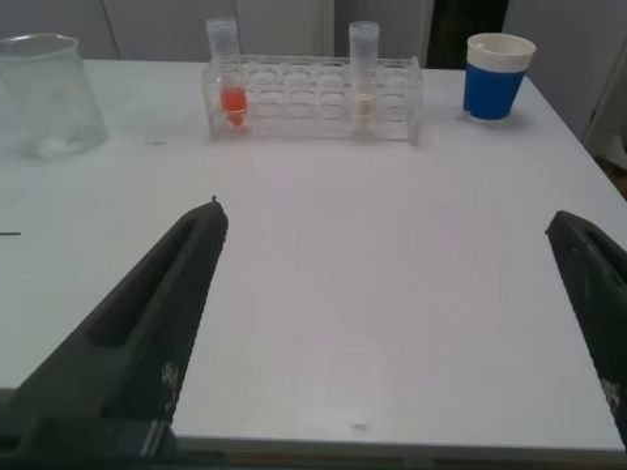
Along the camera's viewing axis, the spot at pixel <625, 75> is 138.1 cm out.
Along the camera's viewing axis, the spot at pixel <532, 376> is 25.6 cm out.
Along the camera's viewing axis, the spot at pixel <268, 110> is 48.2 cm out.
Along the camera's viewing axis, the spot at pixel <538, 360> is 26.4 cm out.
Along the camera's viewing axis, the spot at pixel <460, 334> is 28.2 cm out.
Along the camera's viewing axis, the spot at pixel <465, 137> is 48.6 cm out.
